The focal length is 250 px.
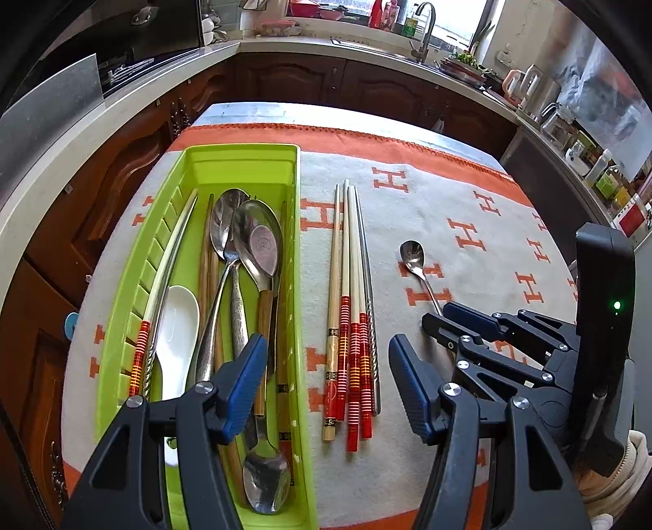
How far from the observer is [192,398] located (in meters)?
0.068

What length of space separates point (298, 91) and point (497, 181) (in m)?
0.674

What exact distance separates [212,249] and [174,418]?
14.7cm

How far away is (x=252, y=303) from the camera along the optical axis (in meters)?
0.175

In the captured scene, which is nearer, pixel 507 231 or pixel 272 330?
pixel 272 330

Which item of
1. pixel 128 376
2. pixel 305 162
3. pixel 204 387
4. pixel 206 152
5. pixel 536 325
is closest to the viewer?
pixel 204 387

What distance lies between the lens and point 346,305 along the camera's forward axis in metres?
0.184

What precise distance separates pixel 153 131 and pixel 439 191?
0.475 metres

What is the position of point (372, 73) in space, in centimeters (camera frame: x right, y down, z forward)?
(15.7, -66.9, 61.4)

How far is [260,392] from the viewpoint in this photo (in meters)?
0.138

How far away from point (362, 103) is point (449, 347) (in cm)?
85.8

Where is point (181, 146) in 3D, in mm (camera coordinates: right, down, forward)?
(-201, -184, 276)

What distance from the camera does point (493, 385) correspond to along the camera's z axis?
0.097 meters

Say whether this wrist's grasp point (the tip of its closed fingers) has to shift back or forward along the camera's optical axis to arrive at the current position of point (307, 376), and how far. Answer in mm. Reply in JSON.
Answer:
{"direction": "forward", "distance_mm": 27}

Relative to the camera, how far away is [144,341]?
0.428ft

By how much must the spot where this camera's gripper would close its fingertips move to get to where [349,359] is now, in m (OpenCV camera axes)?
(0.018, 0.022, 0.034)

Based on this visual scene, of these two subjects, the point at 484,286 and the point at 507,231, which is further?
the point at 507,231

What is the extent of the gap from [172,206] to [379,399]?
0.734 feet

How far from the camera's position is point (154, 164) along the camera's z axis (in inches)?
13.58

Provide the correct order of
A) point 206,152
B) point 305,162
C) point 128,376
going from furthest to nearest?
point 305,162 → point 206,152 → point 128,376

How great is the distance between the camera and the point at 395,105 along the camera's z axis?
711 mm

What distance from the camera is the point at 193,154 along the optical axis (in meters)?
0.207

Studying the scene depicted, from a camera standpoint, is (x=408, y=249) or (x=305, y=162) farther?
(x=305, y=162)

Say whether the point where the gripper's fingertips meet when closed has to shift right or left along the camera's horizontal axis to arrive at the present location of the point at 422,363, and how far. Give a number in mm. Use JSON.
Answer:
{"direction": "right", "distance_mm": 39}

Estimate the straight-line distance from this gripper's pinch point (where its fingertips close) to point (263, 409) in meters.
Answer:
0.057

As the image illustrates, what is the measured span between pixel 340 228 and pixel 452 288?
0.122m

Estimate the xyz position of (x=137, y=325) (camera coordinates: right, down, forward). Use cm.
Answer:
(-12.4, 3.2, 13.0)
